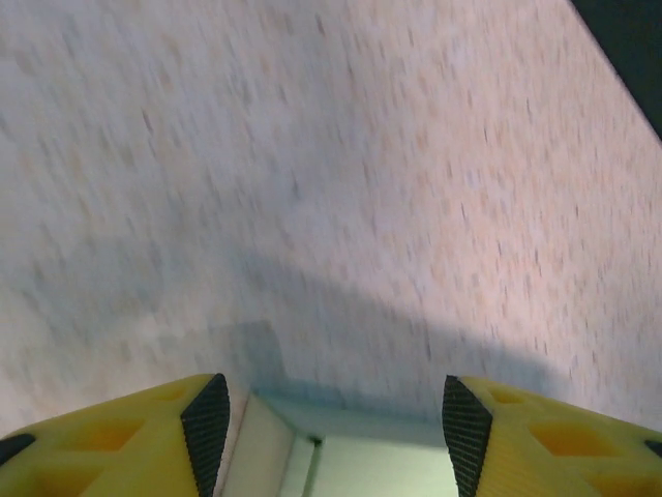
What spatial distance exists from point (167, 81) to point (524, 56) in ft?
0.595

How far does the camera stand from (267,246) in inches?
5.25

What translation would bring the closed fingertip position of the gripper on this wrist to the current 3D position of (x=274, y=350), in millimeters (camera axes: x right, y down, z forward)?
(-20, -1, 39)

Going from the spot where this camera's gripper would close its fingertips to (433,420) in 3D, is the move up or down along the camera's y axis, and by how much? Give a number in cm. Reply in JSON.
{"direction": "down", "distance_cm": 3.6}

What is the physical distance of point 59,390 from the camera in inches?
4.07

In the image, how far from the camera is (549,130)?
21.4 centimetres

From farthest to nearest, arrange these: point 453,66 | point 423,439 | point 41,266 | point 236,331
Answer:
point 453,66, point 423,439, point 236,331, point 41,266

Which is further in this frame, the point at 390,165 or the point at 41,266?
the point at 390,165

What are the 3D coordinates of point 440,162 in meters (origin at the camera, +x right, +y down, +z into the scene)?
(0.047, -0.037, 0.174)

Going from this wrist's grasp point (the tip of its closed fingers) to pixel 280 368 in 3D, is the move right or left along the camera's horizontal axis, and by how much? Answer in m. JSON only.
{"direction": "left", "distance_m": 0.018}

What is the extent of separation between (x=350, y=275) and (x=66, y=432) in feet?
0.325

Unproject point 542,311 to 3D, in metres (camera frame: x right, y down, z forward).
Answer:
(0.106, 0.032, 0.201)

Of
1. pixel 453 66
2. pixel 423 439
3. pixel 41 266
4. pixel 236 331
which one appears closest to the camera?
pixel 41 266

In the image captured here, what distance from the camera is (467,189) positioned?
0.181 m

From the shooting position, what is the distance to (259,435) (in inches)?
4.56

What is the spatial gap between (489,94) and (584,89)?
87mm

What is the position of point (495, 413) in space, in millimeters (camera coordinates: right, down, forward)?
(29, 29, 70)

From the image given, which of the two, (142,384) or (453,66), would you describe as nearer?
(142,384)

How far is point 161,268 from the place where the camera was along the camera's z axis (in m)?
0.117

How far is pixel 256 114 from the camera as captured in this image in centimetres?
13.5

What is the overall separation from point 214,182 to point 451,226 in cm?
10.1

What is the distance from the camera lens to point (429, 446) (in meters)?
0.144

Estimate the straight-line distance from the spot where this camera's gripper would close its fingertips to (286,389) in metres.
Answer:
0.045

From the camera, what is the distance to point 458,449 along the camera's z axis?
0.085 m

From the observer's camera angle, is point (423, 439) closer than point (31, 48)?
No

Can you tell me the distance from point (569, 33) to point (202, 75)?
218mm

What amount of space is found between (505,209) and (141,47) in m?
0.163
